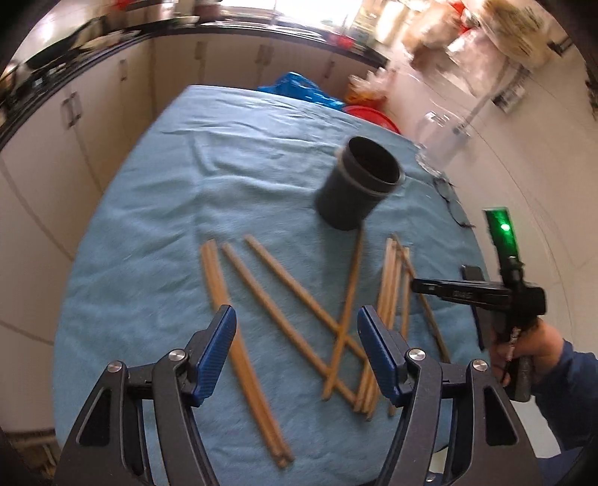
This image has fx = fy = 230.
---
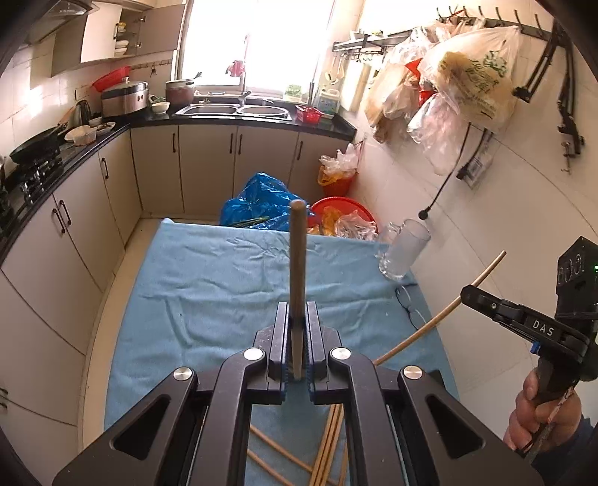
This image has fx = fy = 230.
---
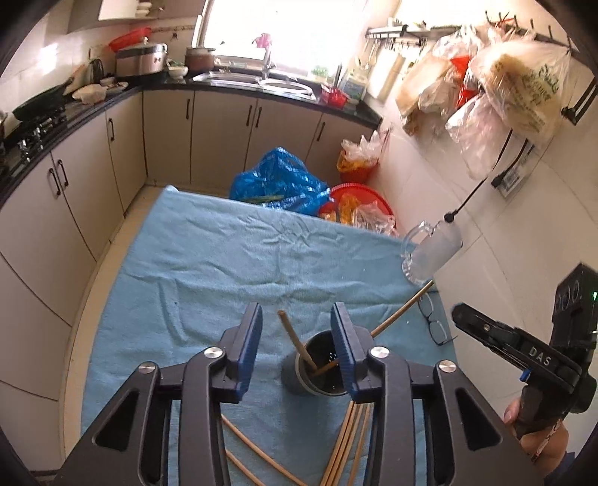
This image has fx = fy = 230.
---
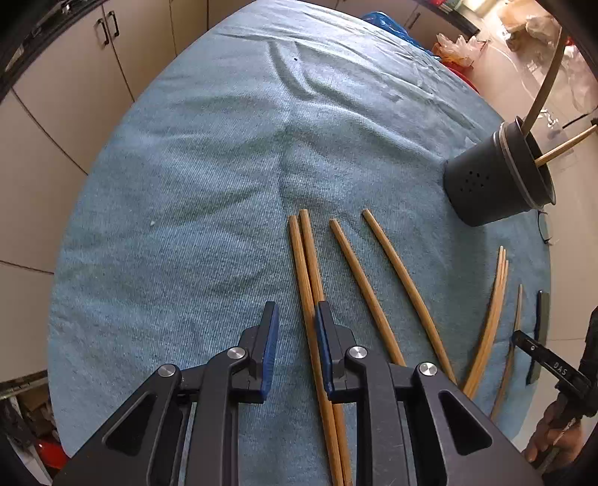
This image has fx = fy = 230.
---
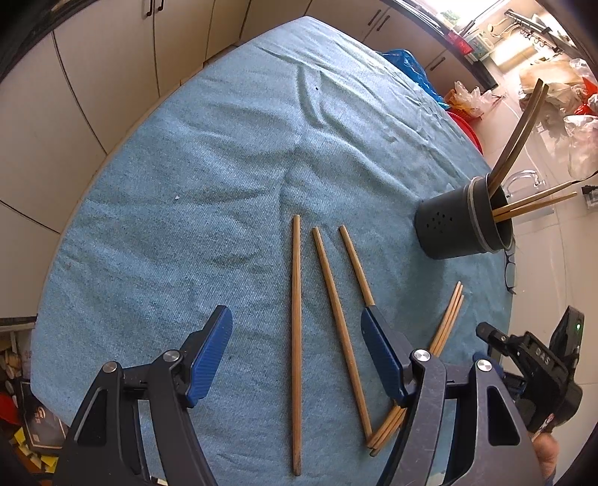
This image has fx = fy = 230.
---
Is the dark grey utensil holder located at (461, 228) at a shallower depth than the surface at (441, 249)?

Yes.

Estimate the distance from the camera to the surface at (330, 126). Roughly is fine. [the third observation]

118 cm, roughly.

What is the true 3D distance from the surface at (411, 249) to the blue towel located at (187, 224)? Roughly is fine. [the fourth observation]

About 16 cm, straight-line.

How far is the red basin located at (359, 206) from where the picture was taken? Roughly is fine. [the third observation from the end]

Estimated at 93 cm.

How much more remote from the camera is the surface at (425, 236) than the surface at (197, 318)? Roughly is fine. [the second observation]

I'd say 12 cm.

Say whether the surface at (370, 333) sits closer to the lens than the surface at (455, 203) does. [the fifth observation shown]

Yes.

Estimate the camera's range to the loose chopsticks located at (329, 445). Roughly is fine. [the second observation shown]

About 26 cm.

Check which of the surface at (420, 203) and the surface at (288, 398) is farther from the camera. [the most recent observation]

The surface at (420, 203), by depth.

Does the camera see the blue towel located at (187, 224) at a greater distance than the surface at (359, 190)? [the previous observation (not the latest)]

No.

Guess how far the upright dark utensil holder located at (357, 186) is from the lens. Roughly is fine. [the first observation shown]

It's roughly 23 cm from the lens.

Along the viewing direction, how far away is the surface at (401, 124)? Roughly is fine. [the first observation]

It's 91 cm away.

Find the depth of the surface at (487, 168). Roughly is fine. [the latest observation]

It's roughly 40 cm from the lens.

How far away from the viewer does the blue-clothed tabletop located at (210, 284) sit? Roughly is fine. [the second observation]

That's 45 cm.

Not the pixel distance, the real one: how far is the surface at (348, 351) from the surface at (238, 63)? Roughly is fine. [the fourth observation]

Approximately 24 cm.

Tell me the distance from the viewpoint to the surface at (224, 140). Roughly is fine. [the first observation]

About 33 cm.

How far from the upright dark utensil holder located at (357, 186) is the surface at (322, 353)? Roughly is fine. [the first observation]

approx 18 cm

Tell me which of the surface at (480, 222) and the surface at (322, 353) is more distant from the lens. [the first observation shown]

The farther one is the surface at (480, 222).

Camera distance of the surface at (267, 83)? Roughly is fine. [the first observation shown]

About 113 cm.

